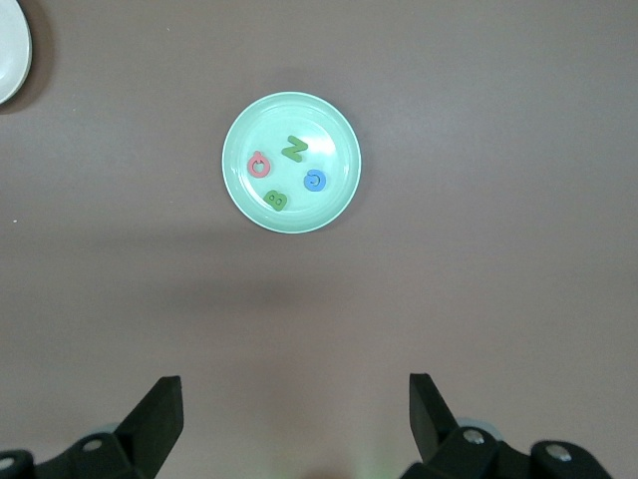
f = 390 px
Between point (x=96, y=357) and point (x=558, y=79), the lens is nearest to point (x=558, y=79).
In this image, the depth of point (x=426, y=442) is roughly 126 millimeters.
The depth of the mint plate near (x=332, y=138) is 561 millimeters.
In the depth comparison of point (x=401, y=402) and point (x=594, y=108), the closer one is point (x=594, y=108).
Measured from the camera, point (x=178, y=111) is 564 millimeters away.
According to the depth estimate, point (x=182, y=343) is 626 millimeters from the camera.
